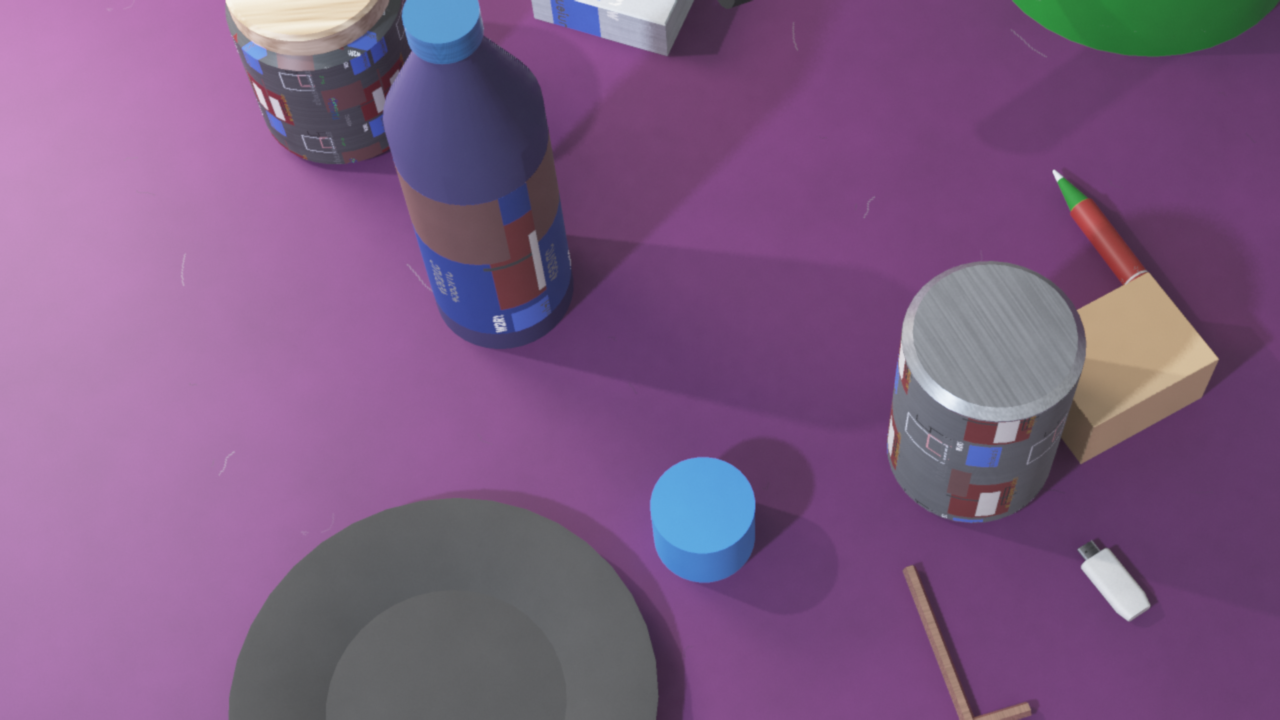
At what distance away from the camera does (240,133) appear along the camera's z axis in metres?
0.973

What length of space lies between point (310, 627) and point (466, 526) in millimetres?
81

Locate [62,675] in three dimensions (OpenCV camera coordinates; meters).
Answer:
(-0.254, 0.139, 0.840)

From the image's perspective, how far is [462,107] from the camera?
2.486 feet

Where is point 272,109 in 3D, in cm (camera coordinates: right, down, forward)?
(-17.8, -12.2, 92.8)

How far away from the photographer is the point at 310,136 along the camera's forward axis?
934mm

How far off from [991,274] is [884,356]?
118 millimetres

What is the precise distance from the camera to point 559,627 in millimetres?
831

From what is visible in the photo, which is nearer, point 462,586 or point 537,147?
point 537,147

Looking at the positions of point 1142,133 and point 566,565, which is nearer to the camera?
point 566,565

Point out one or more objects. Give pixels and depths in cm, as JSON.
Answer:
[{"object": "plug", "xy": [1113, 581], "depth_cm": 82.8}, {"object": "cylinder", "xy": [703, 519], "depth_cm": 82.2}]

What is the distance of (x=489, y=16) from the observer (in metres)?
1.000

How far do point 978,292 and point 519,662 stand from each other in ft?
0.828

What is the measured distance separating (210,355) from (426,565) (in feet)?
0.522

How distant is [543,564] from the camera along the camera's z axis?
0.840m

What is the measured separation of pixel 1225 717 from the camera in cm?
80.4

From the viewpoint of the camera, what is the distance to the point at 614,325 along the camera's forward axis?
90.8 centimetres
